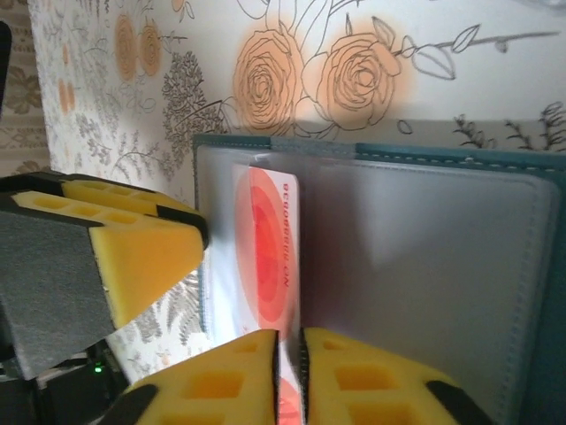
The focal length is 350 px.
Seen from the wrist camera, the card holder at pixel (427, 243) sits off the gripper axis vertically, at 32 millimetres up.
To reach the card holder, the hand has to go right.
